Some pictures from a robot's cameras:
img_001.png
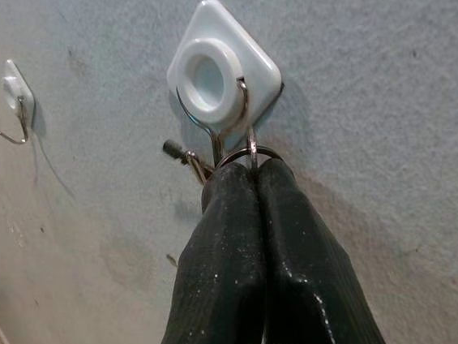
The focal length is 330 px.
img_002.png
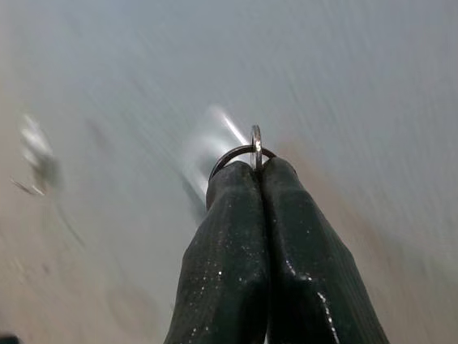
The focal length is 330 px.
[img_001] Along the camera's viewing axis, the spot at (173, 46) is 13.5 centimeters out.
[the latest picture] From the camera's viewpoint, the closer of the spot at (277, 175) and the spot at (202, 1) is the spot at (277, 175).
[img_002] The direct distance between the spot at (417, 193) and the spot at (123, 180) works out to 17.2 centimeters.
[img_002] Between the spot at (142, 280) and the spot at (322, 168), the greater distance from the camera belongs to the spot at (142, 280).
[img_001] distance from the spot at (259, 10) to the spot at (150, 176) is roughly 10.8 centimeters
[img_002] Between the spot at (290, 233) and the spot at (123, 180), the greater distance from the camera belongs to the spot at (123, 180).
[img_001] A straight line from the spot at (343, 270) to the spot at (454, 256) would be 5.2 centimeters long.
